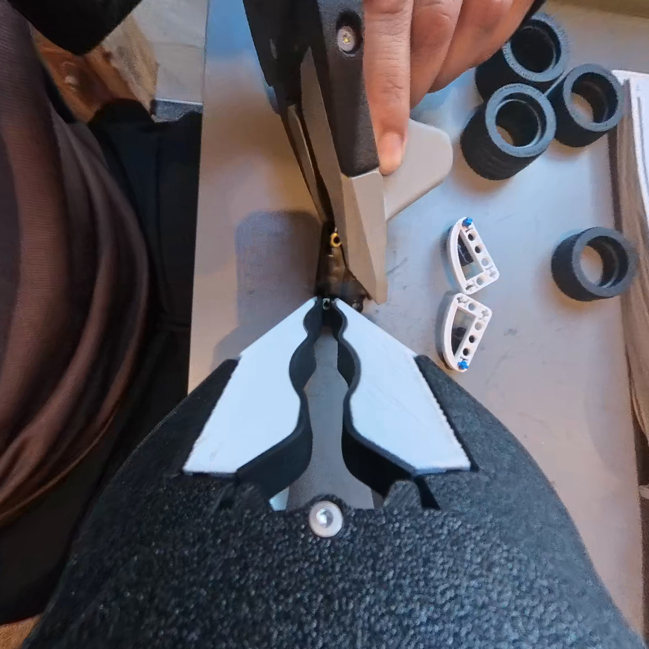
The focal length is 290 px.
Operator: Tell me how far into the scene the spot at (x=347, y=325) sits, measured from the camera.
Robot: about 0.114 m
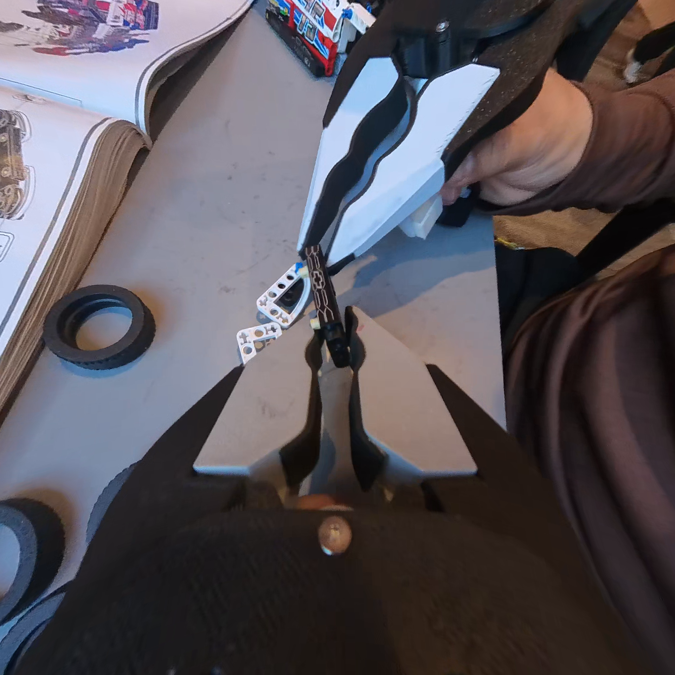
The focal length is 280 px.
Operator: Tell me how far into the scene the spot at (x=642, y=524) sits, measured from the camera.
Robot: about 0.152 m
